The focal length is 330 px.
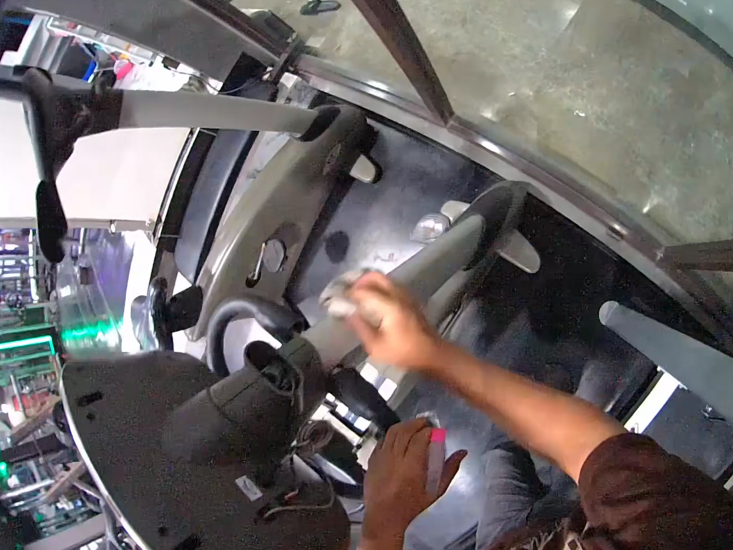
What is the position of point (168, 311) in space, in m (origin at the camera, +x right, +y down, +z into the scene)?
(-0.750, 0.130, 1.052)

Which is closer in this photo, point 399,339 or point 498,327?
point 399,339

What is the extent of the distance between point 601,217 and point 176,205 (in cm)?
207.7

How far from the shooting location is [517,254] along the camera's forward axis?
3.715ft

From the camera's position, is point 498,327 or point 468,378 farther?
point 498,327

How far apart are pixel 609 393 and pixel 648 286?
1.608 ft

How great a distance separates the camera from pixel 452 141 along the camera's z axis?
1.151 meters

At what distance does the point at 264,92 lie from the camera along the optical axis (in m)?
1.478

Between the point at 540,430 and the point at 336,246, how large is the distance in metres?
1.294

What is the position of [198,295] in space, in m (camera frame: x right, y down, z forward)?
(-0.669, 0.077, 1.163)

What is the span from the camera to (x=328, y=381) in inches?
15.48

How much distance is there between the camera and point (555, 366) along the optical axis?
114.0 cm

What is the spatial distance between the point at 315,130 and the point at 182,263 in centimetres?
106.6

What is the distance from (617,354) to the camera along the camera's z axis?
1.013 meters

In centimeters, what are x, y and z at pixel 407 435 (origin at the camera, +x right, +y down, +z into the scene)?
(3.9, 17.7, 32.7)

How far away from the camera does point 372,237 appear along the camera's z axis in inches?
56.85

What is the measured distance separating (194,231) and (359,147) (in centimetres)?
99.6

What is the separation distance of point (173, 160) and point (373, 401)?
168.0 cm

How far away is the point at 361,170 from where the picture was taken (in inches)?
55.93

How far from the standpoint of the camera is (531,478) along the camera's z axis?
0.589 meters
